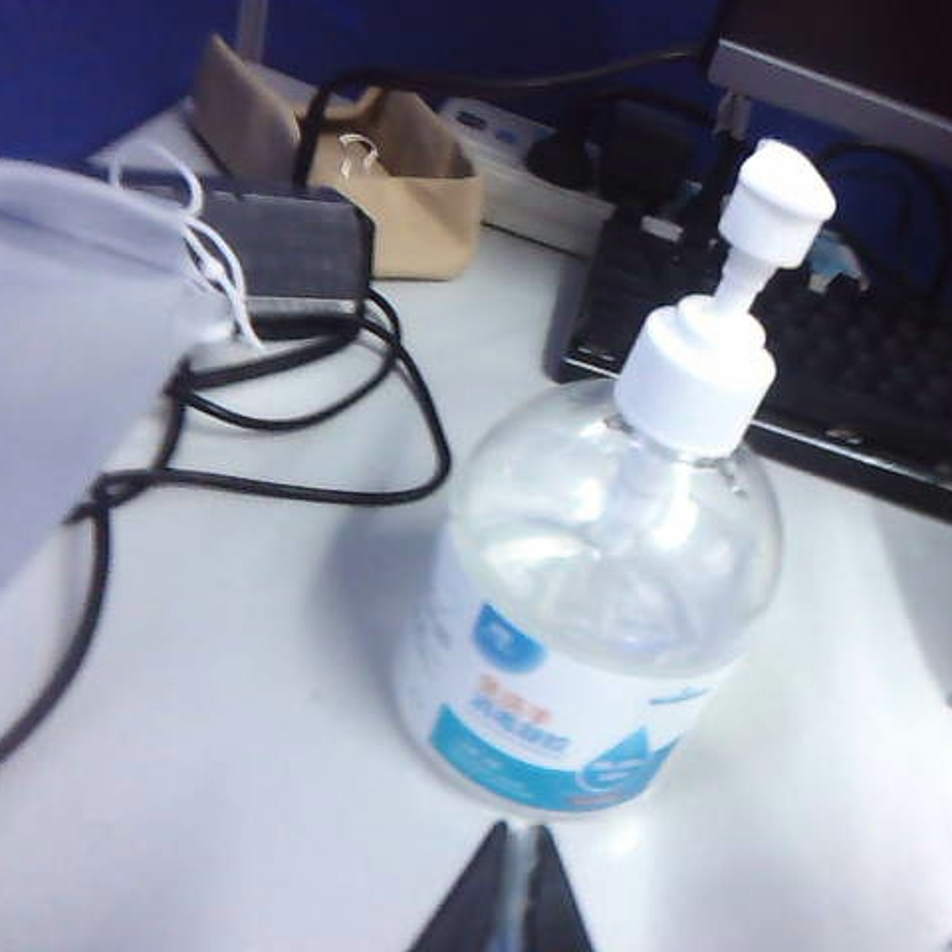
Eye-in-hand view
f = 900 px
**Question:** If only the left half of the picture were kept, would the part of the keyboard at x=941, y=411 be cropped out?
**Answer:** yes

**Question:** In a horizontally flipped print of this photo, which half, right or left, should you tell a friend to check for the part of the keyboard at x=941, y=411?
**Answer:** left

